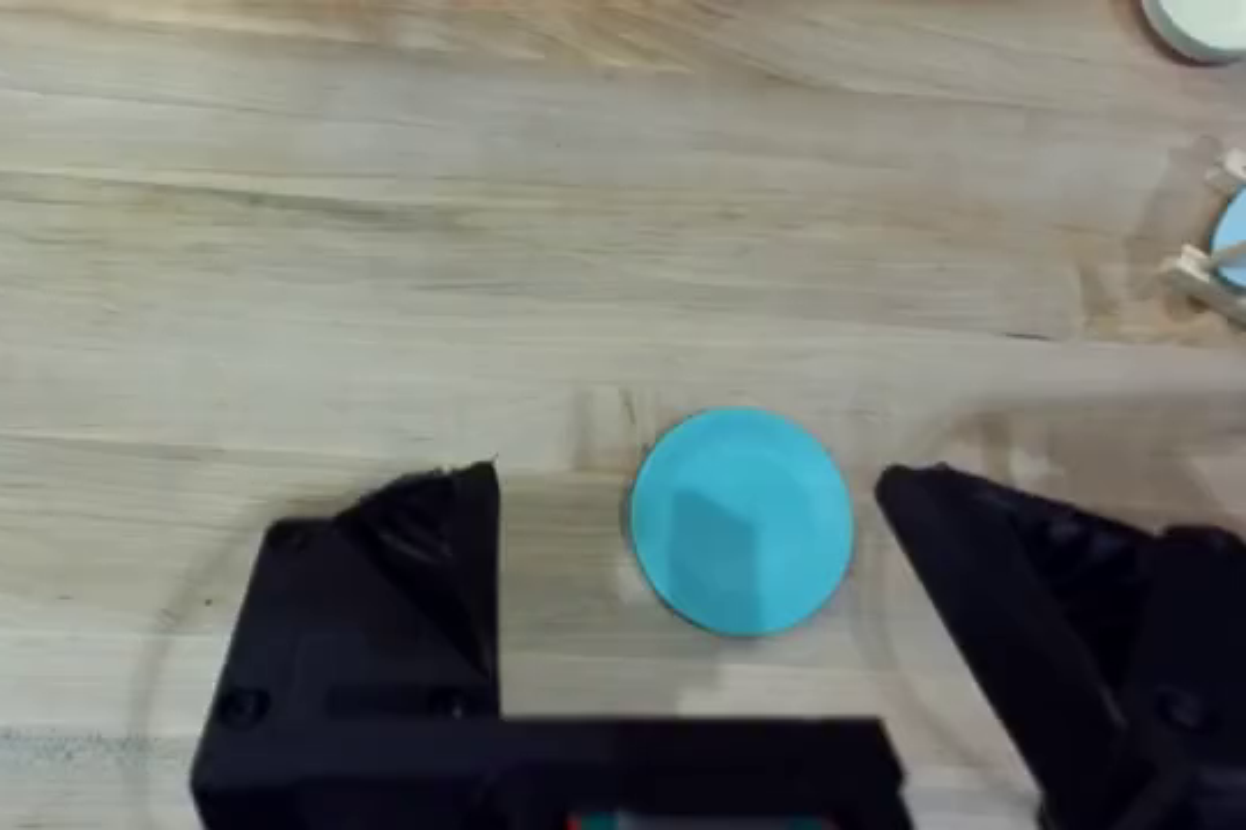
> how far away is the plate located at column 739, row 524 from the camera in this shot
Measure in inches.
16.9
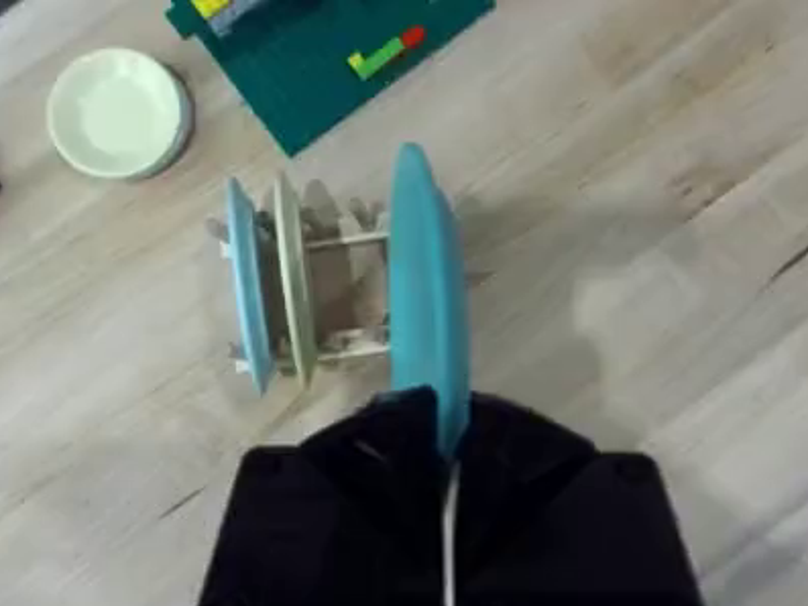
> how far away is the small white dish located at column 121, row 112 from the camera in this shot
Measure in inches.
17.7
